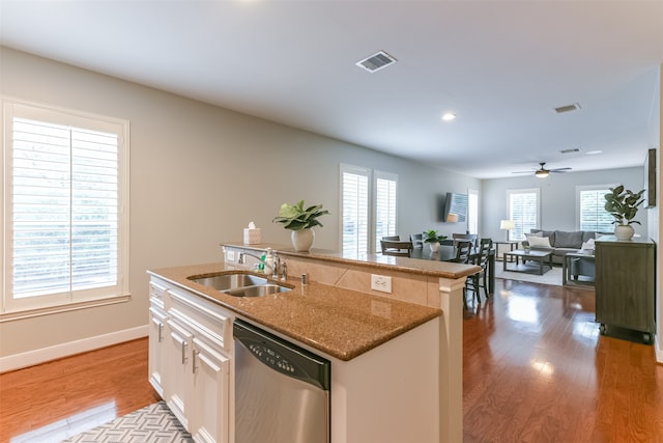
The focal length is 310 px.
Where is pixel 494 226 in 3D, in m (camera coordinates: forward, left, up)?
(10.40, -5.51, -0.17)

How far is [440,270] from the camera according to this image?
140cm

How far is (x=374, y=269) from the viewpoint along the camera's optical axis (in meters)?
1.63

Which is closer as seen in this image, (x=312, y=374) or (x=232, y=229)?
(x=312, y=374)

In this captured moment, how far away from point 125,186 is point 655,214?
5.41m

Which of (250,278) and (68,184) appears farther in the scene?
(68,184)

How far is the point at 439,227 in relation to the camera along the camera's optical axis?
8266 mm

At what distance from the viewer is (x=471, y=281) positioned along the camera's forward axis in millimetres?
4902

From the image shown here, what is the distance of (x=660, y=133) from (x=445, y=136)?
256cm

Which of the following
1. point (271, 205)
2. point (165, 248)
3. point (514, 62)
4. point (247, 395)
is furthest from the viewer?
point (271, 205)

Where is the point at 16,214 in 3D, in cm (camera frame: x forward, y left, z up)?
(260, 266, 6)

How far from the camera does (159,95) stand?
3.37 metres

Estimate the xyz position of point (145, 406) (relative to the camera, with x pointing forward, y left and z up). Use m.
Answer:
(2.19, 1.32, -1.31)

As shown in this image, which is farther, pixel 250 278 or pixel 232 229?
pixel 232 229

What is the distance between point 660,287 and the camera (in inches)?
110

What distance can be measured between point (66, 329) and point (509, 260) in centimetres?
960

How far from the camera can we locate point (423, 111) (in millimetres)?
3877

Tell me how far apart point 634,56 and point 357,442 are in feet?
11.5

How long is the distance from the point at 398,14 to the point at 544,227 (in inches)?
375

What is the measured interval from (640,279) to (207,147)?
5068mm

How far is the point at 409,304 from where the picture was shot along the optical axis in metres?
1.46

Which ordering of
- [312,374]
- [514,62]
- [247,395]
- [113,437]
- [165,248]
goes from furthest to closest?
1. [165,248]
2. [514,62]
3. [113,437]
4. [247,395]
5. [312,374]

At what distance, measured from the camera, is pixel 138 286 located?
3.27m
